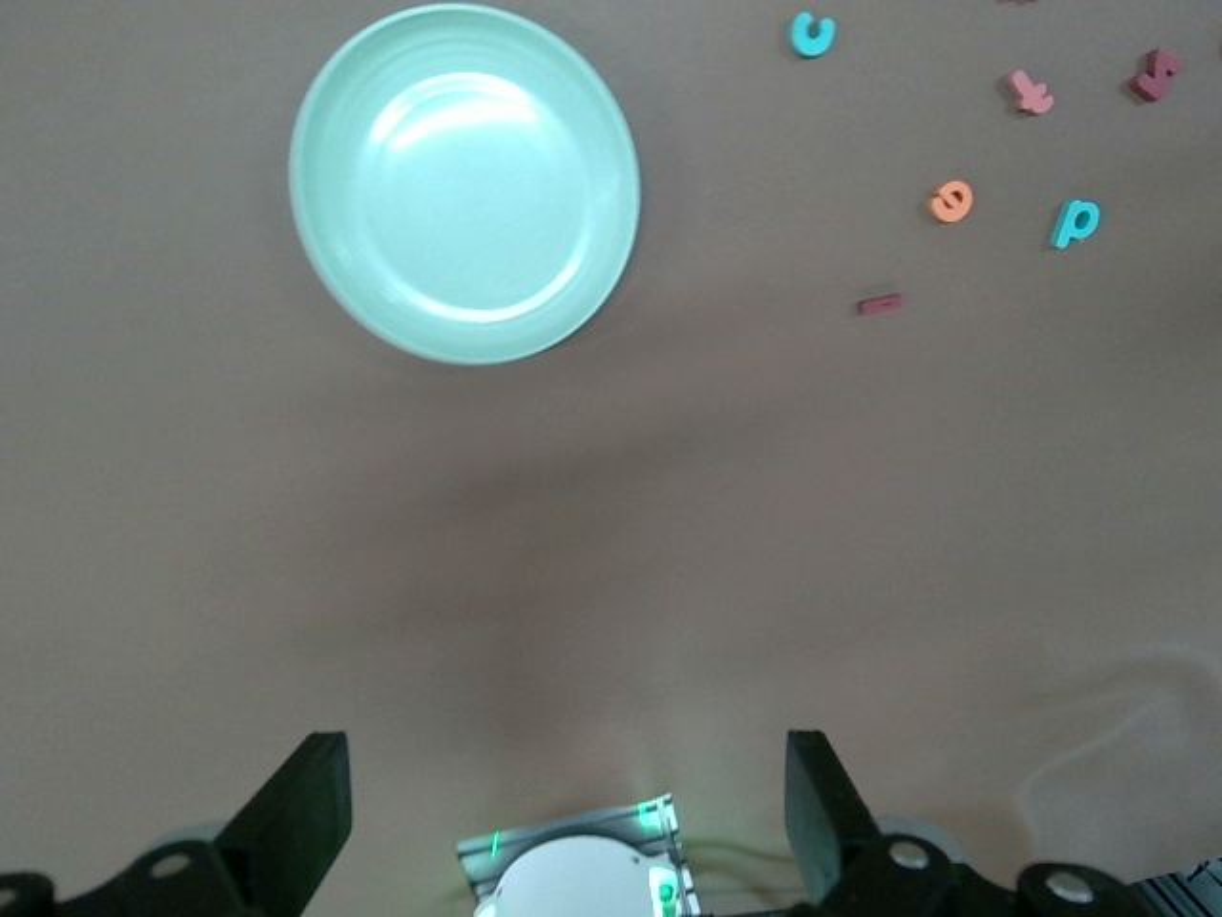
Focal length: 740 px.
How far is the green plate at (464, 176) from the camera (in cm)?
42.2
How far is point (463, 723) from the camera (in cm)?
59.0
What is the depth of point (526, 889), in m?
0.624
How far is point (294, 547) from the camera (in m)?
0.521
